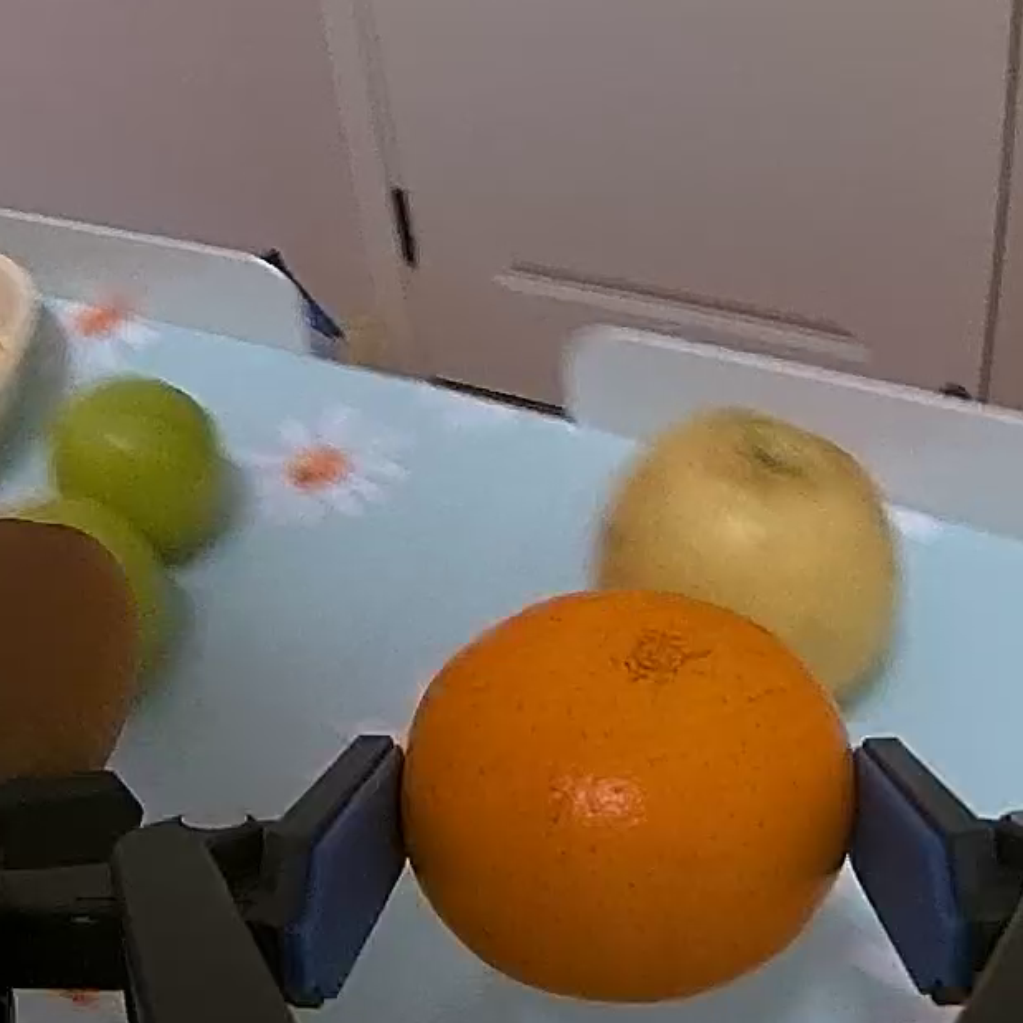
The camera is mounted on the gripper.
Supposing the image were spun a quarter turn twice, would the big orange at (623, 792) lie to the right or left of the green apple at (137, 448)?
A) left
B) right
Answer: A)
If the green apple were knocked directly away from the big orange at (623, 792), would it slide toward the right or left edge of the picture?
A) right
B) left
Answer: B)
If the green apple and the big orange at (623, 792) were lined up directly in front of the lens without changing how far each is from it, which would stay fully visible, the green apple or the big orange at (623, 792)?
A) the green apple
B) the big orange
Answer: B)
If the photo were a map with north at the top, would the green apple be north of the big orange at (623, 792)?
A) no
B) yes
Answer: B)
